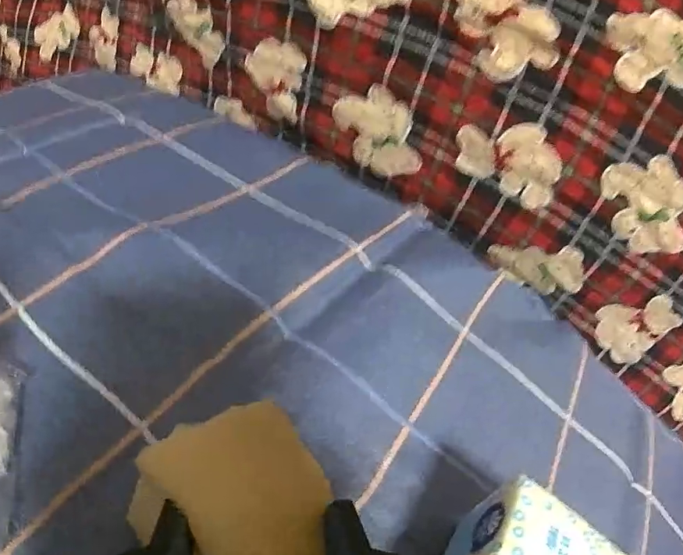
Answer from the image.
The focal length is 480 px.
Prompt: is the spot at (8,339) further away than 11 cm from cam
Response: yes

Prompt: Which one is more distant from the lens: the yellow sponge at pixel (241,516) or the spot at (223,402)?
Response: the spot at (223,402)

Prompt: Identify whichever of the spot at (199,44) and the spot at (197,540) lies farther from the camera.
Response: the spot at (199,44)

